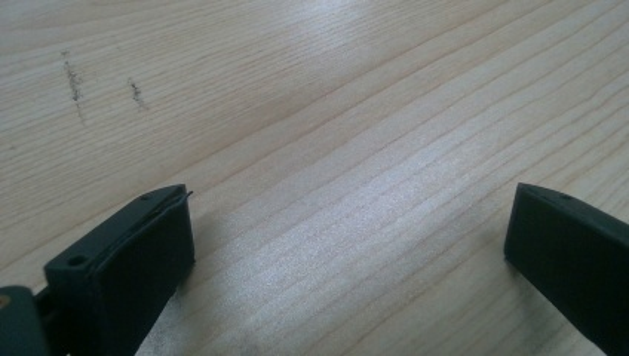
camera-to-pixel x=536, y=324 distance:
8.8 cm
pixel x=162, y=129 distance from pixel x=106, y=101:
2.8 cm
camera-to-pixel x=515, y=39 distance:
13.6 cm
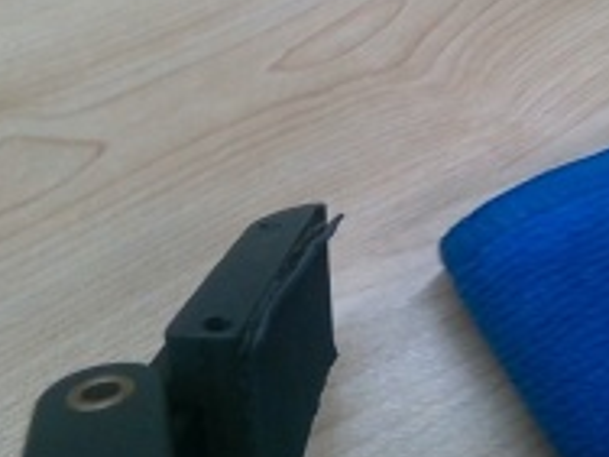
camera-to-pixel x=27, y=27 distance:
16.4 cm
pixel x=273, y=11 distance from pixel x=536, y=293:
9.1 cm
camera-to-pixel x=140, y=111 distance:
15.4 cm
